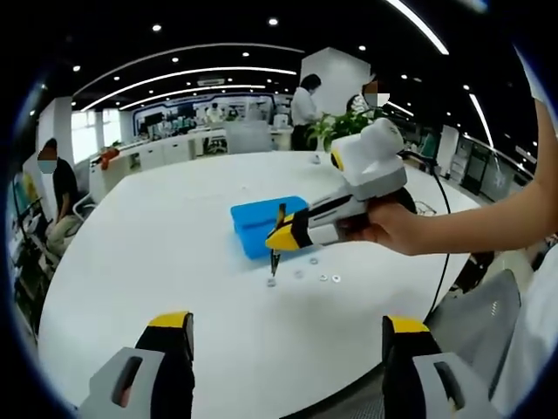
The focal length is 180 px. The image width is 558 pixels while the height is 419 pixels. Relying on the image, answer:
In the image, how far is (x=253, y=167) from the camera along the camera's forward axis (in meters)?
0.802

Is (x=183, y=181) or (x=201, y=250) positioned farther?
(x=183, y=181)

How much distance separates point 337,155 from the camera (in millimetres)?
174

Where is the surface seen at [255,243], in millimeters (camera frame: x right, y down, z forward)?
(-58, 32, 313)

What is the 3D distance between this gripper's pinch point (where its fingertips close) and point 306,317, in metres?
0.143

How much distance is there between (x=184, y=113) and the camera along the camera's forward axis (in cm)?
382.2

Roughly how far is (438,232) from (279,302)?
9.26 inches

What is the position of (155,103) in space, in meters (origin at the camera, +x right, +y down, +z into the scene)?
(-3.869, -3.526, 3.371)

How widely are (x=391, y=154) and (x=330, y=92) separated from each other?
10.642 feet

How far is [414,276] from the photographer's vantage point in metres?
0.303

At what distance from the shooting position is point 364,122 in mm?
583

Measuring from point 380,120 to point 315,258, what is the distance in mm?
261

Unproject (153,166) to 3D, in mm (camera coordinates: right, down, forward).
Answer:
(-1932, -838, 1987)

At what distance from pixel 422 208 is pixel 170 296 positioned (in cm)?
82.1

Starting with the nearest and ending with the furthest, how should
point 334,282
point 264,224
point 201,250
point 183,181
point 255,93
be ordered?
point 334,282
point 201,250
point 264,224
point 183,181
point 255,93

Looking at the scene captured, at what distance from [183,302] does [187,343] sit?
0.206 m

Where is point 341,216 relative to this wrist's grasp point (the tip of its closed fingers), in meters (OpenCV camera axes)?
(0.049, -0.068, 0.065)

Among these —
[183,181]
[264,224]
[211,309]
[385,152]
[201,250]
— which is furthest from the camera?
[183,181]

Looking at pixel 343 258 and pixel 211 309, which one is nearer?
pixel 211 309

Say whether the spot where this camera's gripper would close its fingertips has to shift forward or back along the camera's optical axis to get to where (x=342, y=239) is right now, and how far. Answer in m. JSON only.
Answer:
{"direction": "forward", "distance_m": 0.081}

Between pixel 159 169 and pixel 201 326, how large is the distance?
95.8 cm

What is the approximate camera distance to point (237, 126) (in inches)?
57.63

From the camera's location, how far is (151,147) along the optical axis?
1.858 m

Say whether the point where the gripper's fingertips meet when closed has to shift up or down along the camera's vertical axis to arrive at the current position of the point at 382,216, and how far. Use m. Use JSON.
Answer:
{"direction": "up", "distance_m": 0.068}

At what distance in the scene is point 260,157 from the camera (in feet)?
3.176

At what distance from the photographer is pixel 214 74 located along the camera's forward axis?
356.8cm

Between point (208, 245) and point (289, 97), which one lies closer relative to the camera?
point (208, 245)
